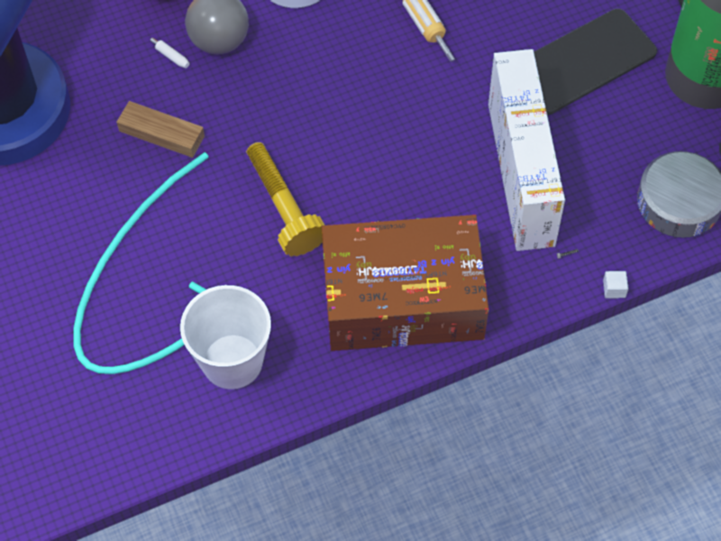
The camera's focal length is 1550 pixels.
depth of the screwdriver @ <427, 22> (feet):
5.4
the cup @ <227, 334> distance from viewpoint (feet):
4.9
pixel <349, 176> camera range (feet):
5.2
